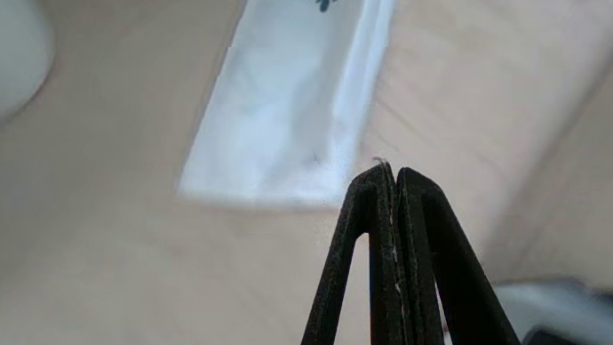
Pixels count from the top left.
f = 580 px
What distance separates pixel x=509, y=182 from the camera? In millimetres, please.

334

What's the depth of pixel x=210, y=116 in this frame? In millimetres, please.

342

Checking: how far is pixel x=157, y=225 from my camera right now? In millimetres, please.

311

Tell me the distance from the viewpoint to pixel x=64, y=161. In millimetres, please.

325

